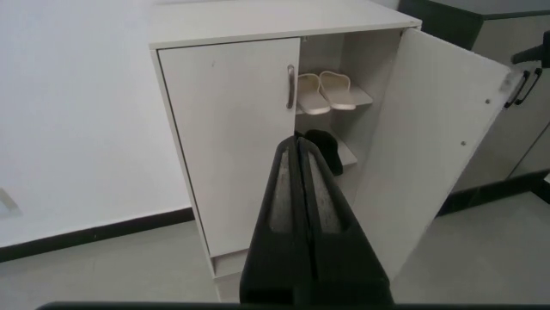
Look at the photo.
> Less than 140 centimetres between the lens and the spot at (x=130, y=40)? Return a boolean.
true
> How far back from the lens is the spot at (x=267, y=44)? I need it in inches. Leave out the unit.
18.0
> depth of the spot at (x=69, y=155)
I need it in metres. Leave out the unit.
0.764
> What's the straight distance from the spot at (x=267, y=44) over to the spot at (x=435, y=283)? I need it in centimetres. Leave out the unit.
92.6
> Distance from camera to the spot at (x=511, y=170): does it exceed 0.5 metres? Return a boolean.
true
